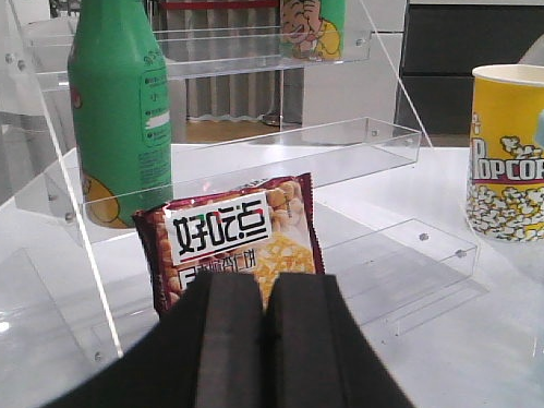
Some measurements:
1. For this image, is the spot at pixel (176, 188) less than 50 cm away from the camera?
yep
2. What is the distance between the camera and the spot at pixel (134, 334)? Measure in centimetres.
around 43.3 cm
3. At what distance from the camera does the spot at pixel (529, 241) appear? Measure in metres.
around 0.594 m
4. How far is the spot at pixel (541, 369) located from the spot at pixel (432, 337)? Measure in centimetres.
around 7.9 cm
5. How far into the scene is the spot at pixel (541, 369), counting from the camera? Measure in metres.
around 0.404 m
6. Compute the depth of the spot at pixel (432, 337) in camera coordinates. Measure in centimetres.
around 43.7 cm
